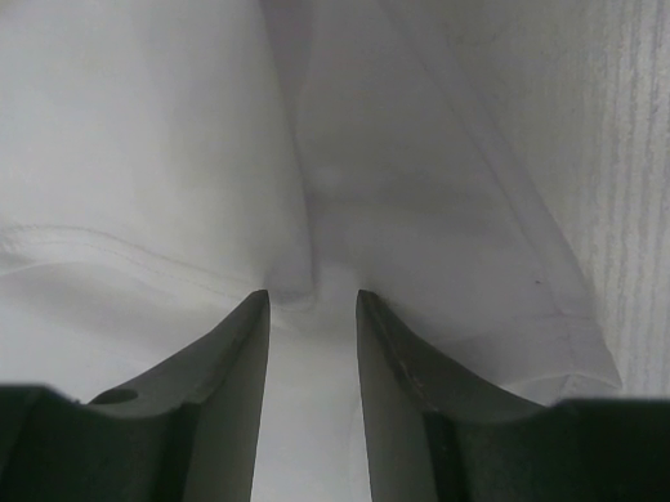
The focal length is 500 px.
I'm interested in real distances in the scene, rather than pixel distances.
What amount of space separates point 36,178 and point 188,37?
0.276 feet

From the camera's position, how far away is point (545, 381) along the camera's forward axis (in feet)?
0.44

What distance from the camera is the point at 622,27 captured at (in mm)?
106

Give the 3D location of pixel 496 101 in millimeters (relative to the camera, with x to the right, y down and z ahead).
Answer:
(38, -36, 120)

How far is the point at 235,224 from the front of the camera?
0.508ft

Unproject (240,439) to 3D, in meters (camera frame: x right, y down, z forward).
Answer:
(-0.019, 0.038, 0.101)

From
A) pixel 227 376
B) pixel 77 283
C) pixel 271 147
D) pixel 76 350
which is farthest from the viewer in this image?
pixel 76 350

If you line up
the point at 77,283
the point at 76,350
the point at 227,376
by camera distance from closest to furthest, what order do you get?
the point at 227,376 < the point at 77,283 < the point at 76,350

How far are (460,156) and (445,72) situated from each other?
21mm

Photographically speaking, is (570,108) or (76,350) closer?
(570,108)

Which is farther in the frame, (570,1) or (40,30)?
(40,30)

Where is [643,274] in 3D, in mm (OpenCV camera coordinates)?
(77, 6, 128)

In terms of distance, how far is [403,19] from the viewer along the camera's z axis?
11.9 cm

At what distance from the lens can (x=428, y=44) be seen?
12.0cm

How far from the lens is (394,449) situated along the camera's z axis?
0.282ft

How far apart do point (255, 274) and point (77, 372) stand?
0.13 metres

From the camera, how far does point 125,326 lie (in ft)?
0.66

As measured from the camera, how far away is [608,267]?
0.13 m

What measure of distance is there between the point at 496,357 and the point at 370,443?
43 millimetres

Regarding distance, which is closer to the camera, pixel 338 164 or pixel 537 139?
pixel 537 139

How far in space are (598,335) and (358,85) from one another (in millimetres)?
92

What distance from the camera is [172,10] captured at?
126mm

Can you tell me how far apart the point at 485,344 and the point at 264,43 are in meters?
0.10
